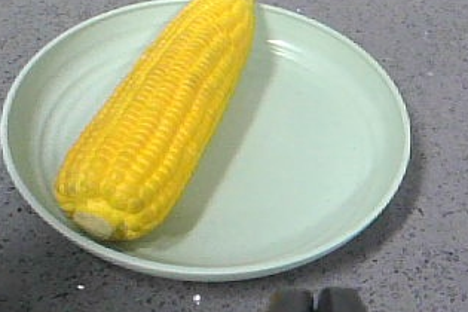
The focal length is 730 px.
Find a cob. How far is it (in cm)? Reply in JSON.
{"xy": [128, 168], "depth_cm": 30.5}
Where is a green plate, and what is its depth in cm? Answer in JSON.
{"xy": [303, 164], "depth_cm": 36.9}
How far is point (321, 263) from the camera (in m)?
0.34
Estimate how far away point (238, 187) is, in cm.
35.5
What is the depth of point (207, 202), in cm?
34.6
